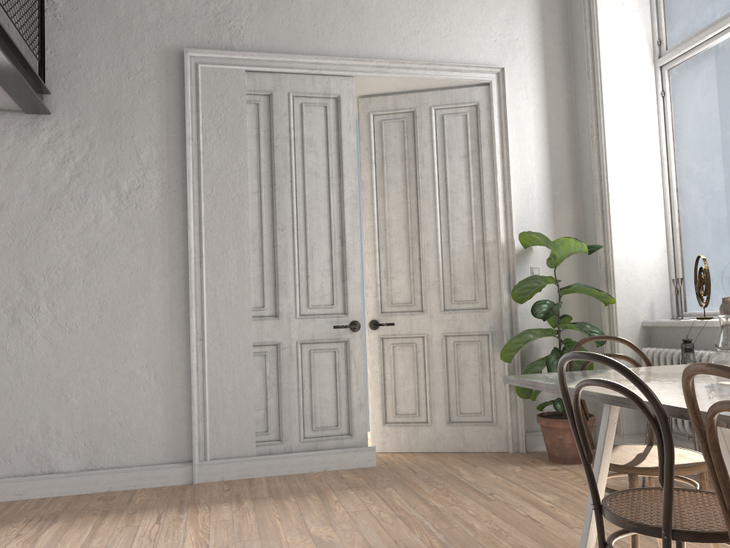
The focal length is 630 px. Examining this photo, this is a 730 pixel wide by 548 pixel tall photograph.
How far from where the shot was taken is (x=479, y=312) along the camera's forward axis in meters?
4.81

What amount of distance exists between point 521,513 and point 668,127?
10.2ft

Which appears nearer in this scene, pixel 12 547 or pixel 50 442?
pixel 12 547

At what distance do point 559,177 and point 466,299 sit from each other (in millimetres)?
1214

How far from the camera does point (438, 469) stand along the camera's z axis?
4.29 metres

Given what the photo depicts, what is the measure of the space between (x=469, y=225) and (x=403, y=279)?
657 millimetres

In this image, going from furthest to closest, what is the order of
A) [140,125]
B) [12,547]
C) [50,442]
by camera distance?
1. [140,125]
2. [50,442]
3. [12,547]

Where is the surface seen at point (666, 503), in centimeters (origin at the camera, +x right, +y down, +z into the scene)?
(78, 58, 164)

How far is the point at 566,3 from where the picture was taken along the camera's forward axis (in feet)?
16.7

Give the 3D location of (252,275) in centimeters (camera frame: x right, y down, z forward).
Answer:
(-78, -3, 440)

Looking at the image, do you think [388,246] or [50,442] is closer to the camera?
[50,442]

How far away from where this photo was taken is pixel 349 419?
4.48 m

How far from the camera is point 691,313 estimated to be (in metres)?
4.53

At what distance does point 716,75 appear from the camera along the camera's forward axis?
4272mm

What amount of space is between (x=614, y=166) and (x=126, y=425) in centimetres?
386

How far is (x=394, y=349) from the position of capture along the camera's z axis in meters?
4.93

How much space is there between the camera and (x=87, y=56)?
13.8 feet

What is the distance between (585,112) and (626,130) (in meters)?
0.36

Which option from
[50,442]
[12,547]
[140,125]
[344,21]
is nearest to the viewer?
[12,547]

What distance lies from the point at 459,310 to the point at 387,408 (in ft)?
3.09

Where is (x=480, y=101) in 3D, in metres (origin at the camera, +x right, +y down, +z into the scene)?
(0.90, -1.38, 4.90)

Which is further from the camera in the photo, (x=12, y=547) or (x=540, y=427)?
(x=540, y=427)

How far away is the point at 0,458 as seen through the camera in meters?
3.93
